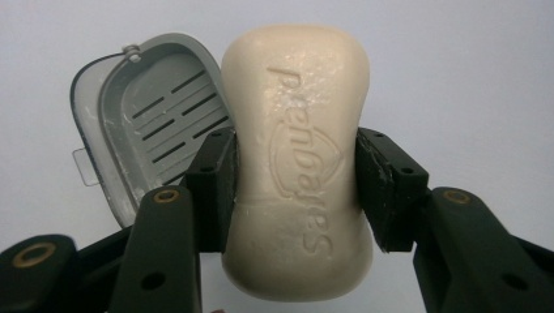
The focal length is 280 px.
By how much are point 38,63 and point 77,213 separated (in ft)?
0.382

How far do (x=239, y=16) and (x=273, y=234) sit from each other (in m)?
0.199

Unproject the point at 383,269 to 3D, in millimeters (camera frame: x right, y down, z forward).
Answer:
(76, 80, 198)

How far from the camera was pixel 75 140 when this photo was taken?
20.0cm

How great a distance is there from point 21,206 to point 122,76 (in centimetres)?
11.7

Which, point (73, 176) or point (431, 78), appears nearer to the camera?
point (73, 176)

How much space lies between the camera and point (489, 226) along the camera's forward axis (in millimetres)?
60

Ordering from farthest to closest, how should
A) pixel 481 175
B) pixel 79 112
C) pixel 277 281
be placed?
pixel 481 175
pixel 79 112
pixel 277 281

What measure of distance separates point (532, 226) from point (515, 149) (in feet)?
0.192

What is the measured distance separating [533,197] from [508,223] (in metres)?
0.030

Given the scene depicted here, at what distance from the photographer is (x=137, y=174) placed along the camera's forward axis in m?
0.170

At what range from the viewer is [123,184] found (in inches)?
6.23

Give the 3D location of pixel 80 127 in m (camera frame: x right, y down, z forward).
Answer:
(-0.108, -0.016, 0.156)

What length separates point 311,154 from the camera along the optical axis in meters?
0.083

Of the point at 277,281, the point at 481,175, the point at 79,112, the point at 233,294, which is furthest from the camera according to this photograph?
the point at 481,175

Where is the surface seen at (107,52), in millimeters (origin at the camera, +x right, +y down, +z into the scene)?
(-127, -79, 213)

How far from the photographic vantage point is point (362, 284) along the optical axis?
0.639 ft

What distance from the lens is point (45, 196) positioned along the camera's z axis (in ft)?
0.633

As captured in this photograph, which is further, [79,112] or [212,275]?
[212,275]

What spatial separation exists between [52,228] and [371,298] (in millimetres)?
223

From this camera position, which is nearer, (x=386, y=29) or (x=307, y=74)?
(x=307, y=74)

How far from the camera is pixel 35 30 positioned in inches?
8.35

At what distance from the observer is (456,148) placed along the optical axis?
21.6 centimetres
